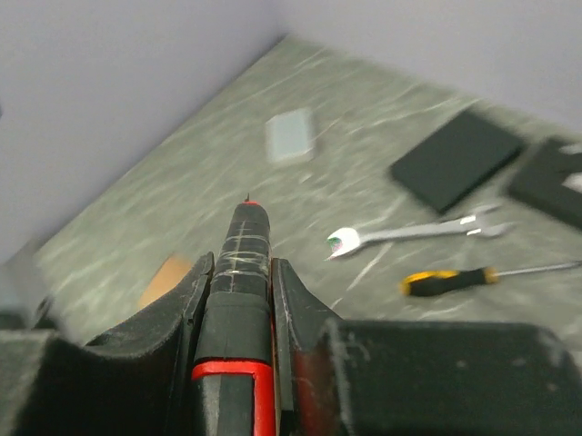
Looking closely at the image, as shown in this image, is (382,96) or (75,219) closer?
(382,96)

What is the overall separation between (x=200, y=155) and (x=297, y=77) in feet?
0.824

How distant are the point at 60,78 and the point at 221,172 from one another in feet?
1.013

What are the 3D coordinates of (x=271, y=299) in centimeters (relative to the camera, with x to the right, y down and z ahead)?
(-0.6, 2.2, 10.7)

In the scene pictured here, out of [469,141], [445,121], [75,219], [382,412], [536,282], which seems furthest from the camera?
[75,219]

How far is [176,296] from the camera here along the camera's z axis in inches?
3.98

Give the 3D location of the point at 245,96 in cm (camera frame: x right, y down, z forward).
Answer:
(-9.4, -24.9, 80.2)

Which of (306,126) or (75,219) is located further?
(75,219)

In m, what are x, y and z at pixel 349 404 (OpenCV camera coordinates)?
(0.004, 0.014, 0.030)

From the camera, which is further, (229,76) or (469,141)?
(229,76)

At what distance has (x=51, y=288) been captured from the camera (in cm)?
66.0

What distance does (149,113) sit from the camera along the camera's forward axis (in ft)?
2.537

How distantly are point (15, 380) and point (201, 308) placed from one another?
6.8 cm

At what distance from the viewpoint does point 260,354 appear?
8.4cm

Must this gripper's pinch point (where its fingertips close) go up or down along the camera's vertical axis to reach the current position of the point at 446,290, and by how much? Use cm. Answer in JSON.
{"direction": "down", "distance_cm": 6.6}

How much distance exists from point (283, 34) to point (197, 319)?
0.930 m

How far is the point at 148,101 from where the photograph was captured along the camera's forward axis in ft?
2.486

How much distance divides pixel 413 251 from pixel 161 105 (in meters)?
0.563

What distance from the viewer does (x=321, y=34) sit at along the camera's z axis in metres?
0.807

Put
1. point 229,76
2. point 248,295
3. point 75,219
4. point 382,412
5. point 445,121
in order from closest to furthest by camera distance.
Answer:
1. point 382,412
2. point 248,295
3. point 445,121
4. point 75,219
5. point 229,76

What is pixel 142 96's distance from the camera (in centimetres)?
74.5

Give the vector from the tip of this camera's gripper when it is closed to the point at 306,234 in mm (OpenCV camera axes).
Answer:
(38, 6, 433)

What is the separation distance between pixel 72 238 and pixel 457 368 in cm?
80.6

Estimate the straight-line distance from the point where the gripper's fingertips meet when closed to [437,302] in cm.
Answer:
39.3

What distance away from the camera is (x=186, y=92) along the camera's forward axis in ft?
2.651

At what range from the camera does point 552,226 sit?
1.627 feet

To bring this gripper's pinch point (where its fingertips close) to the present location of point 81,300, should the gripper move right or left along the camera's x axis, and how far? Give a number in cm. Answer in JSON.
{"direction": "left", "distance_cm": 33.2}
